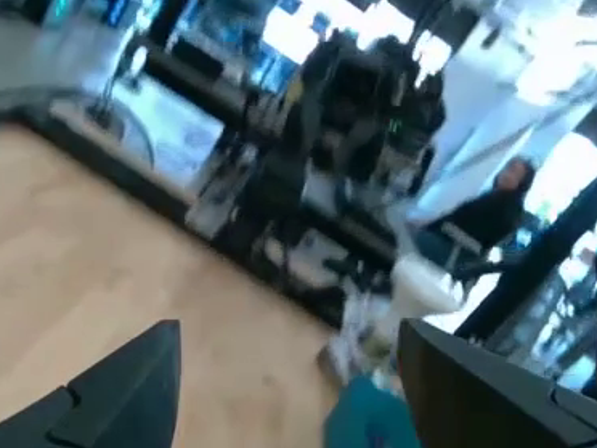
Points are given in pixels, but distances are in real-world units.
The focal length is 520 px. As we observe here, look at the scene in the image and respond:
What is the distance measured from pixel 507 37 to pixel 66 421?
5.095 metres

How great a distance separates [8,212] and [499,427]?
1.868ft

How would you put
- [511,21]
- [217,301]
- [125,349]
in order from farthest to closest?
[511,21] → [217,301] → [125,349]

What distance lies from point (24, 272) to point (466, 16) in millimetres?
4844

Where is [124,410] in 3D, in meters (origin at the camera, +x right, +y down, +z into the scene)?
(-0.023, 0.025, 0.066)

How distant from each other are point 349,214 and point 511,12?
13.753 ft

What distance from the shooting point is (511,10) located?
4548 mm

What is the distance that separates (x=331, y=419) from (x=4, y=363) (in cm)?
32.5

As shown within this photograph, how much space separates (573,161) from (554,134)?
0.252 metres

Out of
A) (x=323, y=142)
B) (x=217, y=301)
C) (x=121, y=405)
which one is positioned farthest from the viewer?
(x=217, y=301)

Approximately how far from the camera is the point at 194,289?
635 mm

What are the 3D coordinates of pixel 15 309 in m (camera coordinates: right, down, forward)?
(-0.243, 0.073, 0.418)

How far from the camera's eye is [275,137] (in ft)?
1.702

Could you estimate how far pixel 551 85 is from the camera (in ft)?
14.949

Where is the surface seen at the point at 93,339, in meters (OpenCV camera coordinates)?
(-0.185, 0.104, 0.448)

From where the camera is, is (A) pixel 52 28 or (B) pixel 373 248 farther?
(A) pixel 52 28

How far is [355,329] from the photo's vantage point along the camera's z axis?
68.5 cm

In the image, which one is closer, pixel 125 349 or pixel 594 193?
pixel 125 349

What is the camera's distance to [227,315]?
0.633 m

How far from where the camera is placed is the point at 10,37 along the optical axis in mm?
3954

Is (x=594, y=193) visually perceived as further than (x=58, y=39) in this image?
No

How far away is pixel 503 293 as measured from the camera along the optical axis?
30.12 inches

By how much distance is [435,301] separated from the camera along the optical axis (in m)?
0.608
